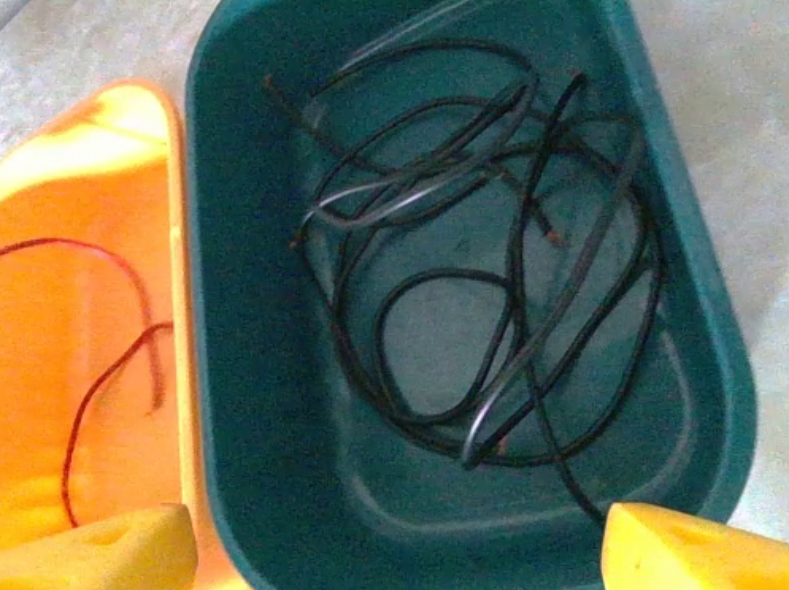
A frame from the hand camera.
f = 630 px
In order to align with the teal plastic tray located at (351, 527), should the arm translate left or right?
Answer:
Left.
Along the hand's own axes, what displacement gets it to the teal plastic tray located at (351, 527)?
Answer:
1.6 cm to the left / 10.3 cm down / 10.2 cm forward.
